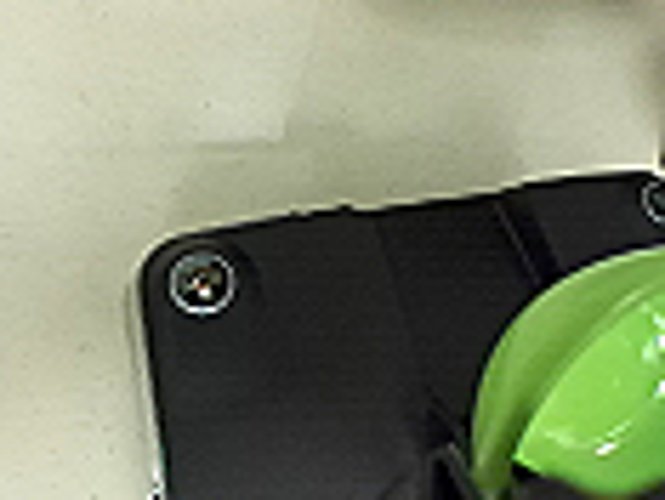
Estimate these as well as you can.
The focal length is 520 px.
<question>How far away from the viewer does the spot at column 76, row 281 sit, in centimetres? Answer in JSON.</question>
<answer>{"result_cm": 75.2}</answer>
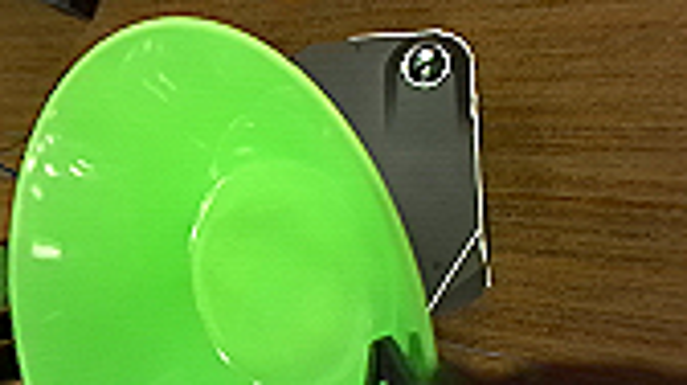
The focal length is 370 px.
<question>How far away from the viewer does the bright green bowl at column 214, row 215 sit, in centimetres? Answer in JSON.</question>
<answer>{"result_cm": 18.2}</answer>
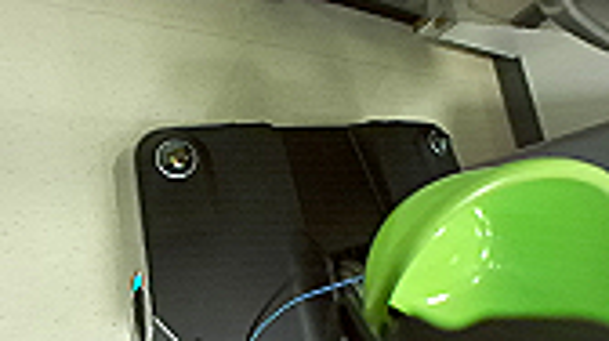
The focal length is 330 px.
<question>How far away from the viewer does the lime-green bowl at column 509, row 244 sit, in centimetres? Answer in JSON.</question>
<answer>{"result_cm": 15.1}</answer>
